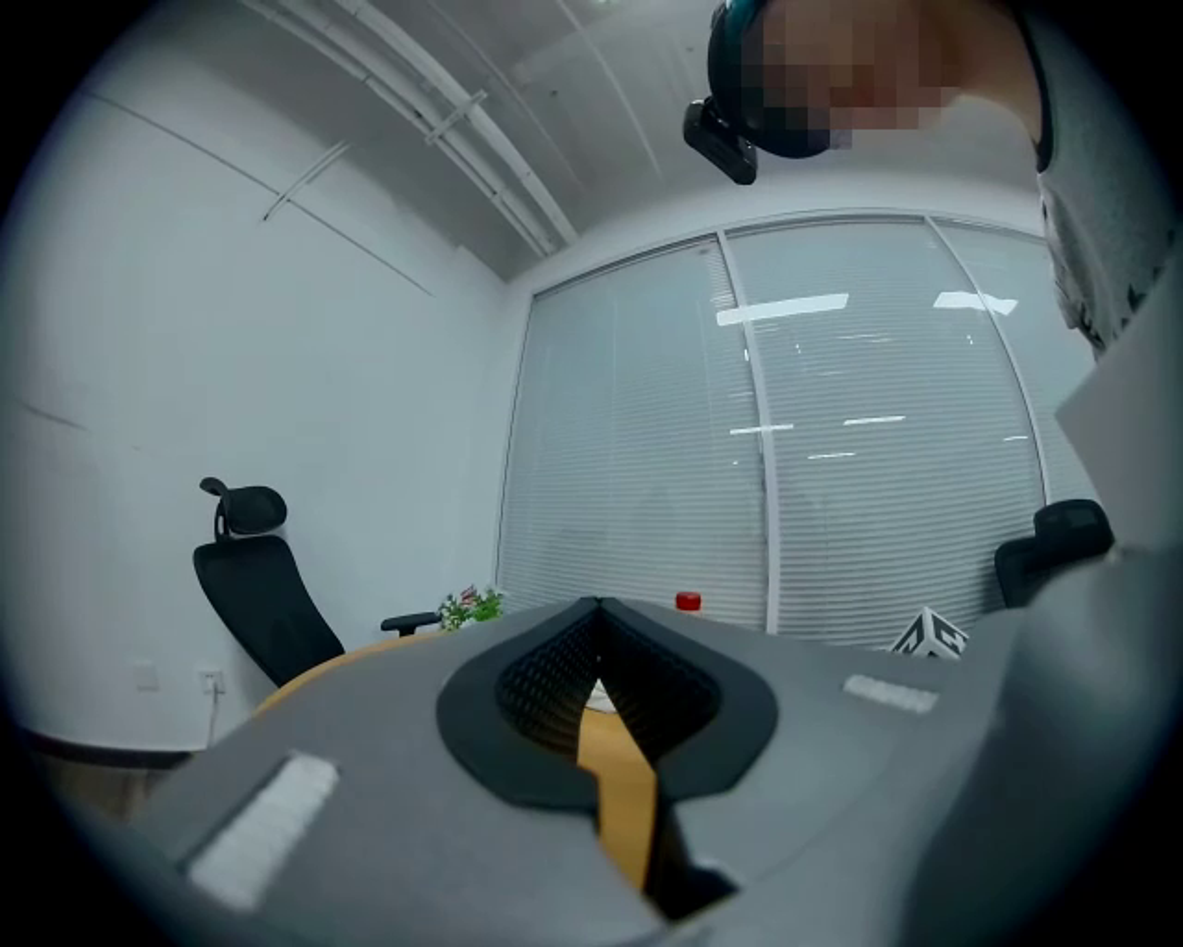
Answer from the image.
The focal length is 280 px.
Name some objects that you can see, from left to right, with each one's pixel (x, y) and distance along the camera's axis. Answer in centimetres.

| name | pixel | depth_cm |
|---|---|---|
| green potted plant | [472, 605] | 47.0 |
| red bottle cap | [686, 602] | 31.6 |

